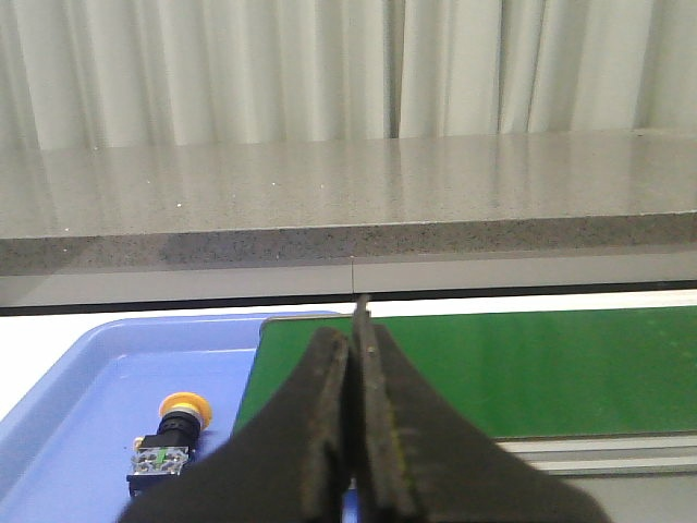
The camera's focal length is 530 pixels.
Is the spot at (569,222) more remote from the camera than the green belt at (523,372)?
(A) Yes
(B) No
A
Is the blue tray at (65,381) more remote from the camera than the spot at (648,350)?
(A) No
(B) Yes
B
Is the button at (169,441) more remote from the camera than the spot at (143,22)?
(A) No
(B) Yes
A
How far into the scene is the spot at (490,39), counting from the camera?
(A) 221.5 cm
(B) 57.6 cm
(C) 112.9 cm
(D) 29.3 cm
C
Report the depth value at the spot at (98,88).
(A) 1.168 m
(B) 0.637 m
A
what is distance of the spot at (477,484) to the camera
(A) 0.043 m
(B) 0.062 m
B
